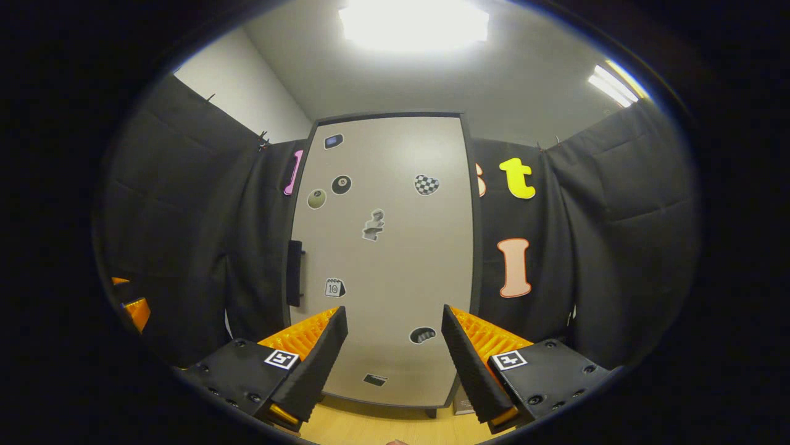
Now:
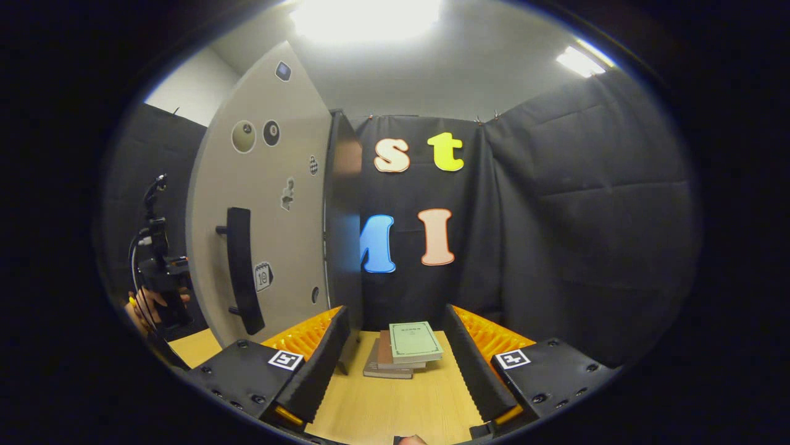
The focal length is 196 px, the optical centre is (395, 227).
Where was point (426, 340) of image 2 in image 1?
hidden
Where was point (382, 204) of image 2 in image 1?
hidden
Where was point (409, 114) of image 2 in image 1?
[473, 138]
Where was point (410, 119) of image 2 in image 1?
[481, 142]
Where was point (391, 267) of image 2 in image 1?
hidden
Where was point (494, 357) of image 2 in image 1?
on the gripper
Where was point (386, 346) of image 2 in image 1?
hidden
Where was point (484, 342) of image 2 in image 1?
on the gripper
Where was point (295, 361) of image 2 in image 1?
on the gripper
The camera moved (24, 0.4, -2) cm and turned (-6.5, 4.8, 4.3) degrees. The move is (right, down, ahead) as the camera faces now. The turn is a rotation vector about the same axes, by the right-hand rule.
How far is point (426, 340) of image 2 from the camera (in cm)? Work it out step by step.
Match in image 1: hidden, so can't triangulate
Estimated depth ≈ 52.2 cm
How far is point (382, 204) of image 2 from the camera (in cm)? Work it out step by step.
Match in image 1: hidden, so can't triangulate
Estimated depth ≈ 84.3 cm
